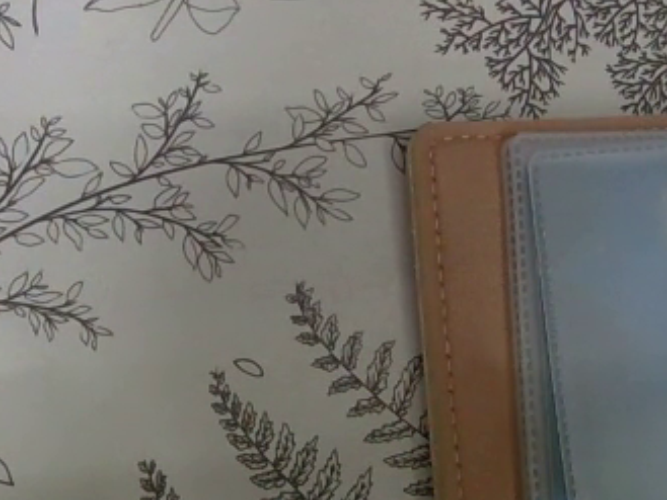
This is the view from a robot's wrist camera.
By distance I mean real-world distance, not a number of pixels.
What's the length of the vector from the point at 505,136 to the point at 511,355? 3.8 cm
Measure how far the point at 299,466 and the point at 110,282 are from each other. 4.4 cm
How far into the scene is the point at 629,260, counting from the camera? 14.7 cm
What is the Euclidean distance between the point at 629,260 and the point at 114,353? 9.2 cm
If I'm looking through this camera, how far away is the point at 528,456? 14.1 cm
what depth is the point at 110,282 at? 13.0 cm
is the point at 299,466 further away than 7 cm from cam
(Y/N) Y
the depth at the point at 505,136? 13.8 cm
